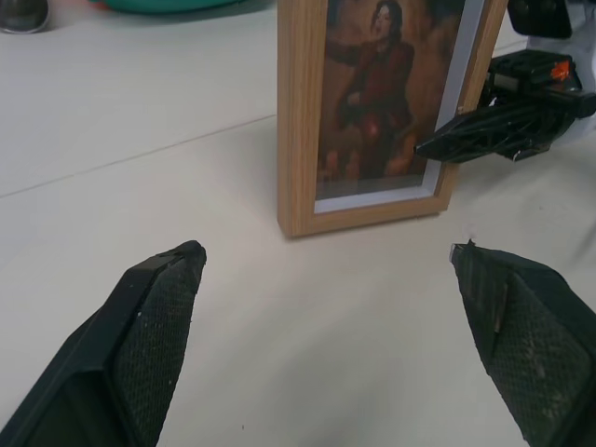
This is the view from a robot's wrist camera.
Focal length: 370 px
Query: How much farther from the viewer is the point at (x=411, y=216) than the point at (x=519, y=297) in cm?
Result: approximately 17.8 centimetres
Query: How much deeper does the point at (x=339, y=224) sit in the image than the point at (x=417, y=31) in cm?
Result: approximately 3.8 centimetres
Query: does the point at (x=536, y=62) exceed 10 centimetres in distance from the camera
(Y/N)
Result: Y
Query: Which sits in front relative to the camera, the point at (x=318, y=80) or the point at (x=503, y=195)?
Result: the point at (x=318, y=80)
Query: How far would I have to move to get from the point at (x=411, y=216) to the point at (x=536, y=62) in a straight line in cm?
Result: approximately 11.8 centimetres
